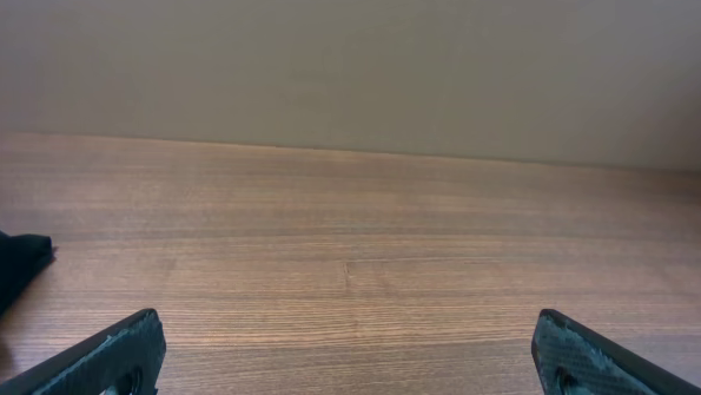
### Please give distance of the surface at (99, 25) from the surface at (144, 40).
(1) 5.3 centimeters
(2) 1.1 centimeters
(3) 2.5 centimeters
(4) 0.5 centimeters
1

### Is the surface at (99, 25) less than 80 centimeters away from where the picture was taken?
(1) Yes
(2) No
1

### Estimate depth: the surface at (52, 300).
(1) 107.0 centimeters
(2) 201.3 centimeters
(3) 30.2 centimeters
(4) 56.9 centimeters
3

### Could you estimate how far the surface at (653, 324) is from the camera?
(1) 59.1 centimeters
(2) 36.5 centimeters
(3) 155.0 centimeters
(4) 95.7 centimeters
2

